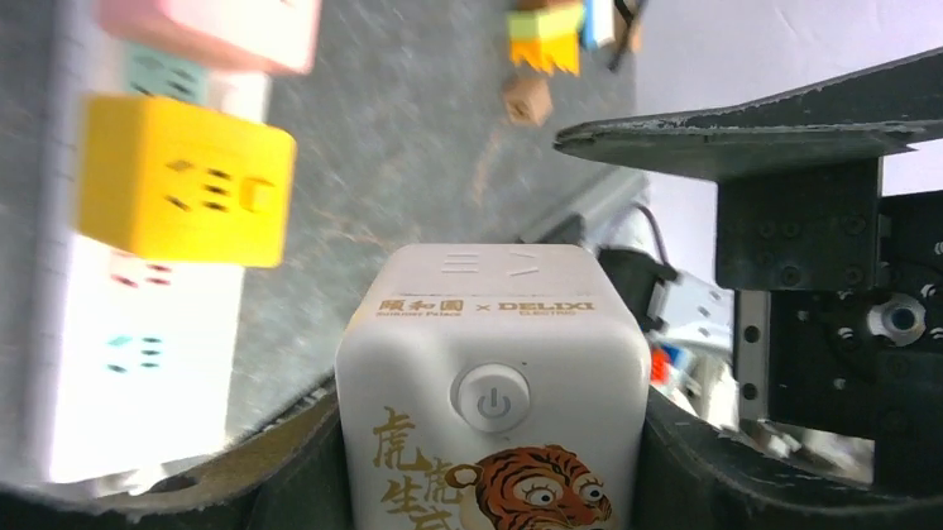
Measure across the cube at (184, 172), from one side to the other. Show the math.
Actual size ≈ 5.7 cm
Edges: (174, 261), (193, 107)
Apparent size = √((193 − 174)² + (261 − 107)²) = 155 px
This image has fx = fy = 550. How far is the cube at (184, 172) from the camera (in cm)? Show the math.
Depth = focal length × actual size ÷ apparent size = 550 × 5.7 ÷ 155 = 20.2 cm
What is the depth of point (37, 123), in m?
0.232
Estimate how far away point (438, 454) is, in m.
0.098
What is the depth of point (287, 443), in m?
0.090
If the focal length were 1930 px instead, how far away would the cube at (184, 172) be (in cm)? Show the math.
Depth = focal length × actual size ÷ apparent size = 1930 × 5.7 ÷ 155 = 71.0 cm
